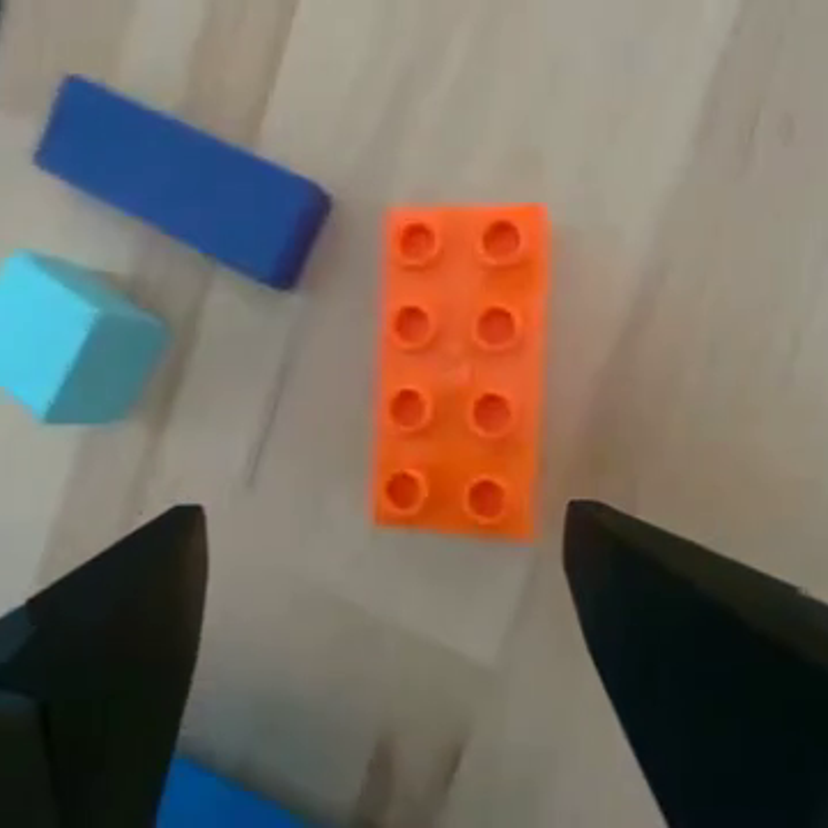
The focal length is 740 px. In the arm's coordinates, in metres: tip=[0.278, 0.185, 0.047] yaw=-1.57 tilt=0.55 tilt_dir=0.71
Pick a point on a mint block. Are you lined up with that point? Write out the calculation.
Mint block: pixel (65, 339)
Going straight down, the gripper lands at: (436, 517)
Offset right in the image ≈ -0.083 m
Offset up in the image ≈ 0.037 m
Image right, in the arm's axes = (cos(yaw), sin(yaw)) = (cos(-1.57), sin(-1.57)) = (0.001, -1.000)
Image up, in the arm's axes = (-sin(yaw), cos(yaw)) = (1.000, 0.001)
Move = offset right × image right + offset up × image up = -0.083 × (0.001, -1.000) + 0.037 × (1.000, 0.001) = (0.037, 0.083) m
Target = tip + move = (0.278, 0.185) + (0.037, 0.083) = (0.315, 0.268) m
Distance to move = √(0.037² + 0.083²) = 0.091 m
Lined up (within 0.02 m)? 0.091 ≥ 0.02, so no
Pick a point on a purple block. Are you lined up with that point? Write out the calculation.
Purple block: pixel (185, 178)
Going straight down, the gripper lands at: (436, 517)
Offset right in the image ≈ -0.061 m
Offset up in the image ≈ 0.074 m
Image right, in the arm's axes = (cos(yaw), sin(yaw)) = (cos(-1.57), sin(-1.57)) = (0.001, -1.000)
Image up, in the arm's axes = (-sin(yaw), cos(yaw)) = (1.000, 0.001)
Move = offset right × image right + offset up × image up = -0.061 × (0.001, -1.000) + 0.074 × (1.000, 0.001) = (0.074, 0.061) m
Target = tip + move = (0.278, 0.185) + (0.074, 0.061) = (0.352, 0.246) m
Distance to move = √(0.074² + 0.061²) = 0.096 m
Lined up (within 0.02 m)? 0.096 ≥ 0.02, so no
